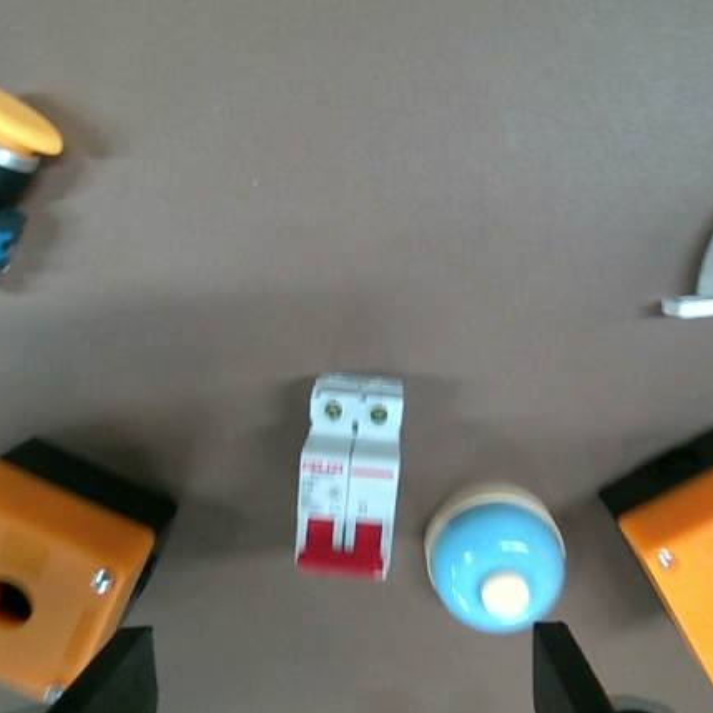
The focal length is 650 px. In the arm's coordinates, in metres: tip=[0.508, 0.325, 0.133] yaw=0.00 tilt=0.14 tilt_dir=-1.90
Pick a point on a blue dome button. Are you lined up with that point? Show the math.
Blue dome button: pixel (497, 557)
Where the gripper would land: (363, 516)
Error right in the image ≈ 0.053 m
Error up in the image ≈ -0.031 m
Image right, in the arm's axes = (cos(yaw), sin(yaw)) = (cos(0.00), sin(0.00)) = (1.000, 0.000)
Image up, in the arm's axes = (-sin(yaw), cos(yaw)) = (0.000, 1.000)
Move = error right * image right + error up * image up = 0.053 * (1.000, 0.000) + (-0.031) * (0.000, 1.000) = (0.053, -0.031) m
New position = tip + move = (0.508, 0.325) + (0.053, -0.031) = (0.561, 0.294) m
Distance to move = sqrt(0.053^2 + (-0.031)^2) = 0.061 m
Lined up (within 0.02 m)? 0.061 >= 0.02, so no
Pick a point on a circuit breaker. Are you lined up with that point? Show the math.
Circuit breaker: pixel (353, 474)
Where the gripper would land: (363, 516)
Error right in the image ≈ -0.003 m
Error up in the image ≈ 0.016 m
Image right, in the arm's axes = (cos(yaw), sin(yaw)) = (cos(0.00), sin(0.00)) = (1.000, 0.000)
Image up, in the arm's axes = (-sin(yaw), cos(yaw)) = (0.000, 1.000)
Move = error right * image right + error up * image up = -0.003 * (1.000, 0.000) + 0.016 * (0.000, 1.000) = (-0.003, 0.016) m
New position = tip + move = (0.508, 0.325) + (-0.003, 0.016) = (0.505, 0.341) m
Distance to move = sqrt((-0.003)^2 + 0.016^2) = 0.016 m
Lined up (within 0.02 m)? 0.016 < 0.02, so yes
